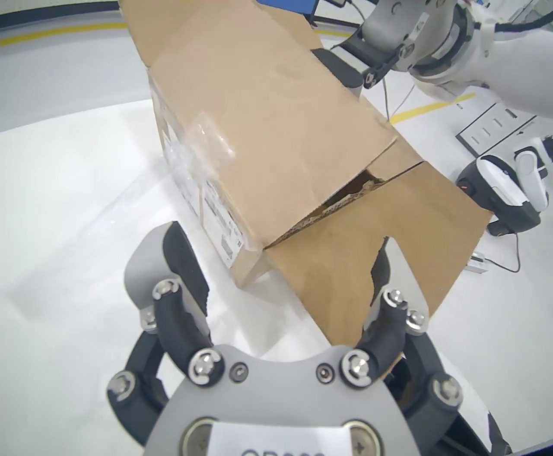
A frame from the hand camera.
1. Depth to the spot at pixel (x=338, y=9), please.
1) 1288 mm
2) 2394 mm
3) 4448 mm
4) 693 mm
2
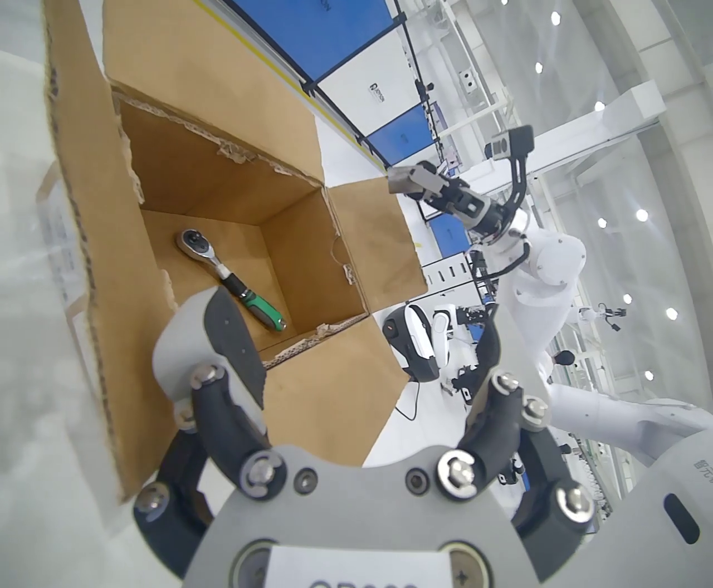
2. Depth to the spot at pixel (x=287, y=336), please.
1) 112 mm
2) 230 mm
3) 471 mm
3
